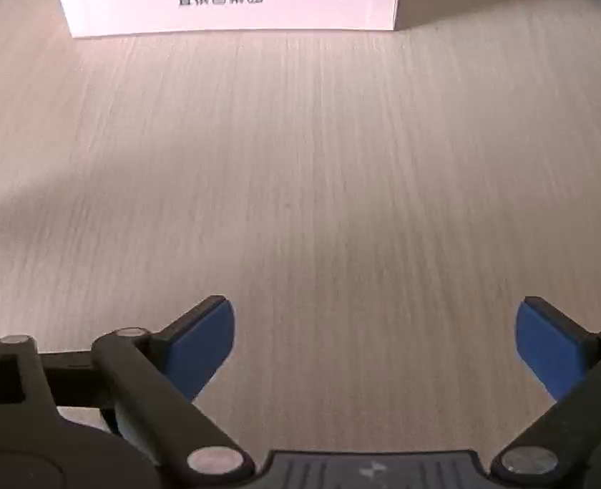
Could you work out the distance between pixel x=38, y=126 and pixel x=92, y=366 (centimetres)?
20.3 cm
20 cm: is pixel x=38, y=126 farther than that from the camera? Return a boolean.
true
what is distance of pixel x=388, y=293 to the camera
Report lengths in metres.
0.191 m
